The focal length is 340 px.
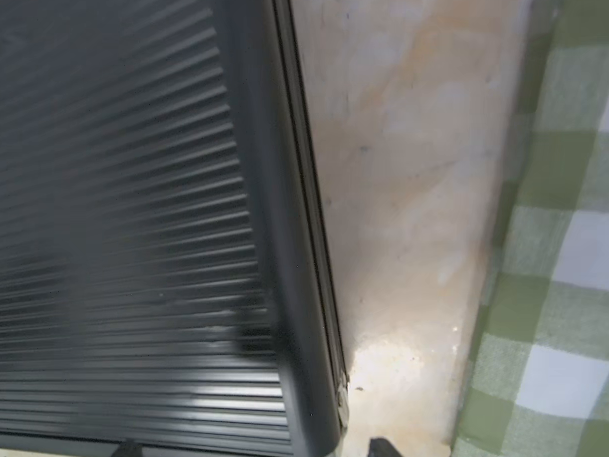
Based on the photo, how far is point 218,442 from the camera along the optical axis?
0.12m

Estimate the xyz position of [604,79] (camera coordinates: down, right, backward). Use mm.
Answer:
(-43, 92, -124)

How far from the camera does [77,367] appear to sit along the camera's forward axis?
0.429 ft

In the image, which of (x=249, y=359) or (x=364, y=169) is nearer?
(x=249, y=359)

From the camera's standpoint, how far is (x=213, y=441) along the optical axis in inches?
4.57

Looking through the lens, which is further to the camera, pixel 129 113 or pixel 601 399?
pixel 601 399

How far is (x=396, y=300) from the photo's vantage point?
0.16 m

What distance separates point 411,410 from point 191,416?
0.11 m

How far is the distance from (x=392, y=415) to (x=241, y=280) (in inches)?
4.61

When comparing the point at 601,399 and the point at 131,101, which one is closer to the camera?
the point at 131,101

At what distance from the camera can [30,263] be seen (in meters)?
0.13

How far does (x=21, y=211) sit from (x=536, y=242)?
0.20 meters

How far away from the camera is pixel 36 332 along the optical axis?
135mm

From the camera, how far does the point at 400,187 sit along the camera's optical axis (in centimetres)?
15.4

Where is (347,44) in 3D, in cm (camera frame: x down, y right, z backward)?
(-7.1, 1.7, -15.0)

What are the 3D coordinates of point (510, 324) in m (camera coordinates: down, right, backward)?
(0.036, 0.080, -0.143)

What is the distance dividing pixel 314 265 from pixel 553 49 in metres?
0.11

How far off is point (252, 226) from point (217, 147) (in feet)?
0.08

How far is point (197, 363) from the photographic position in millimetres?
114

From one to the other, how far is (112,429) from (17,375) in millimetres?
60

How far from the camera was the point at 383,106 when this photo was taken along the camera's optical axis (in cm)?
15.1
